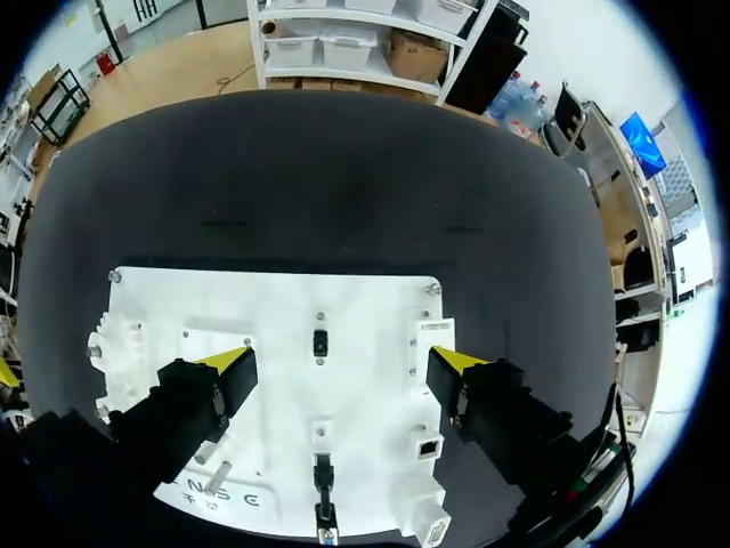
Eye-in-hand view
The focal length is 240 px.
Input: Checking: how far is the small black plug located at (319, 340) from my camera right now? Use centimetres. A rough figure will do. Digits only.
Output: 15
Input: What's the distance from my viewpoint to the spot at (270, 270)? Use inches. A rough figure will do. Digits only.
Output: 7
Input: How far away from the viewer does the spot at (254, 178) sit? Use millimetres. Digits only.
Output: 190
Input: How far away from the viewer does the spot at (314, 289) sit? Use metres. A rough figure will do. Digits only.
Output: 0.17
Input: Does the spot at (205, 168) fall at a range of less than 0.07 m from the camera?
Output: Nope
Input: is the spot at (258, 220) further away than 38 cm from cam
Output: Nope
